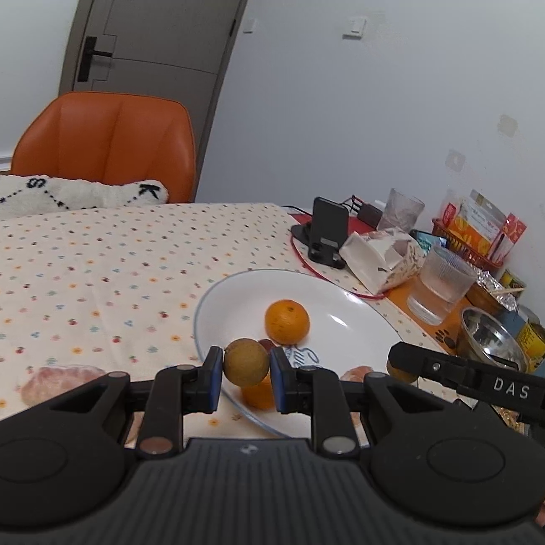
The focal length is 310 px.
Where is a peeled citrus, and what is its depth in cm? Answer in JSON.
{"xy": [287, 318], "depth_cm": 27.8}
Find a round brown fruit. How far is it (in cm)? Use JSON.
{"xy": [245, 360], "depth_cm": 14.3}
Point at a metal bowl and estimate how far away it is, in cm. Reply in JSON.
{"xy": [482, 336], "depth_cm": 38.1}
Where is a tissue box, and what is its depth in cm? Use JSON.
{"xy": [385, 258], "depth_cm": 40.8}
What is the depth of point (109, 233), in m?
0.388
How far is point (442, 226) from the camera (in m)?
0.661
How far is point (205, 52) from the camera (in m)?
1.373
